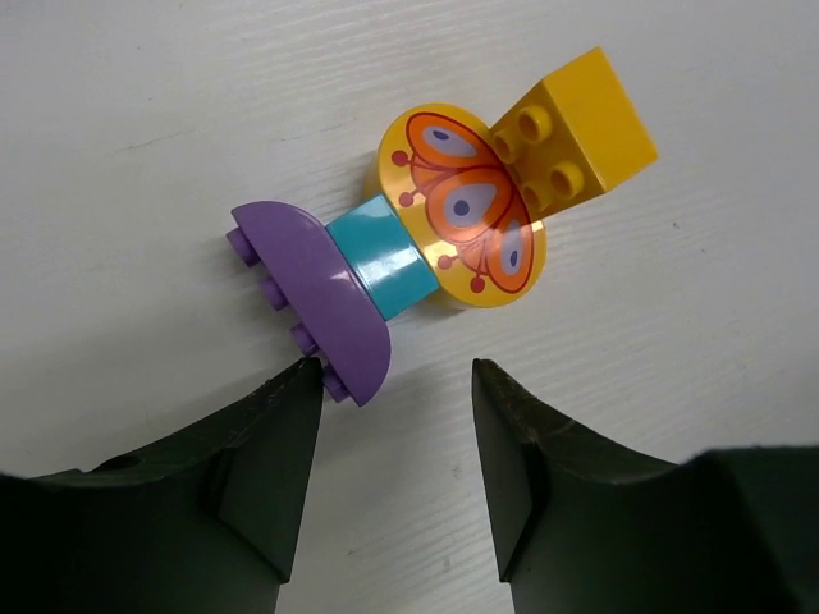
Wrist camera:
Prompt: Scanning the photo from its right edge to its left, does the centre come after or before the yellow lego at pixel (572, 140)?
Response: after

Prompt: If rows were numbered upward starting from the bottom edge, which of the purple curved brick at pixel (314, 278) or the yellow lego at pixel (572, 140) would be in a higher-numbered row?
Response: the yellow lego

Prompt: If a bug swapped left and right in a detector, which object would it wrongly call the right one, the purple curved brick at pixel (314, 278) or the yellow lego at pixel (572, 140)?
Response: the purple curved brick

